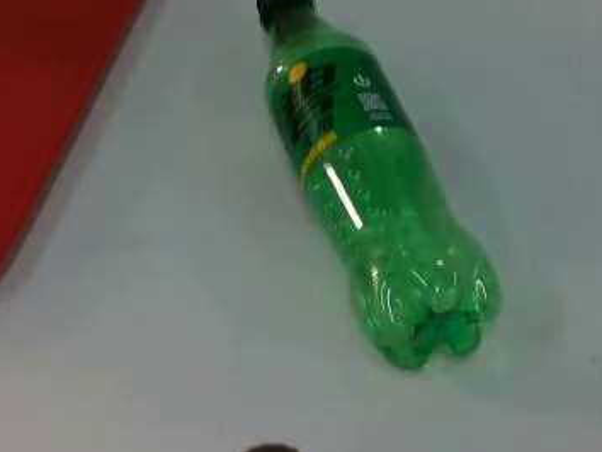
**Question:** Check which of the spot at pixel (553, 68) and the spot at pixel (56, 316) is farther from the camera.
**Answer:** The spot at pixel (553, 68)

**Question:** Tell me the distance between the camera and the spot at pixel (286, 150). [centimetres]
**Answer:** 54.3cm

**Question:** which one is more distant the spot at pixel (21, 357) or the spot at pixel (43, 128)
**Answer:** The spot at pixel (43, 128)

**Question:** In this photo, does the spot at pixel (116, 196) lie less than 20cm from the point the shot was taken from? (Y/N)
**Answer:** N

**Question:** How far would I have to move to get from the spot at pixel (43, 128) to the spot at pixel (21, 357) in a straight line? [centimetres]
**Answer:** 14.4cm

**Question:** The spot at pixel (101, 322) — depth? [centimetres]
**Answer:** 47.8cm

